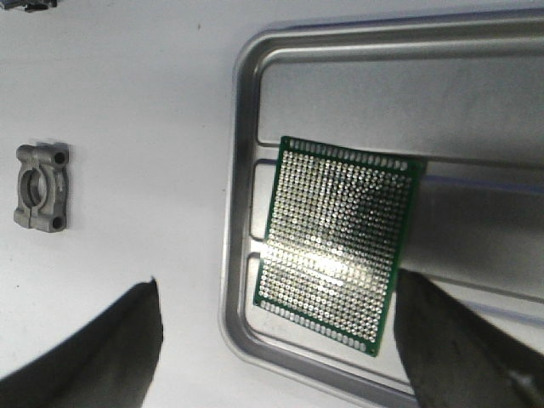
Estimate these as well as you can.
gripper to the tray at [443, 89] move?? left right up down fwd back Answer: right 5.9 centimeters / up 5.3 centimeters / forward 5.6 centimeters
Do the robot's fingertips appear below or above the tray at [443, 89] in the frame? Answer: below
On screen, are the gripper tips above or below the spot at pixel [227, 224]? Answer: below
